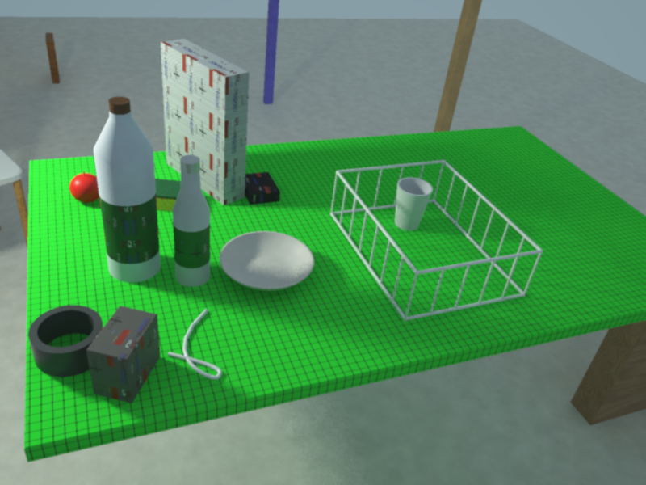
lens-to-bowl at (266, 260) distance: 1.11 meters.
nearest to cam (the bottle at (127, 196)|the cup at (411, 203)): The bottle.
real distance the point at (169, 118) to the bowl at (266, 260): 0.42 meters.
closer to viewer the point at (253, 150) vs the point at (505, 264): The point at (505, 264).
the box at (206, 116) observed depth: 1.18 meters.
the point at (206, 103) z-depth: 1.17 meters.
the point at (174, 187) range from camera: 1.22 meters.
